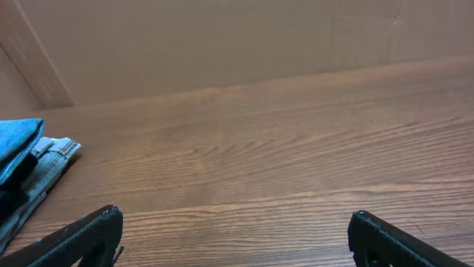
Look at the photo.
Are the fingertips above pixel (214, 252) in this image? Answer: yes
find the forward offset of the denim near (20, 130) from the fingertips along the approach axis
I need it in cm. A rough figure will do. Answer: 22 centimetres
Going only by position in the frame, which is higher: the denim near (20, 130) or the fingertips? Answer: the denim near (20, 130)
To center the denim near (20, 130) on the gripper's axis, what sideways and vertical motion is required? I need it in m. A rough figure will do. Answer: left by 0.30 metres / down by 0.07 metres
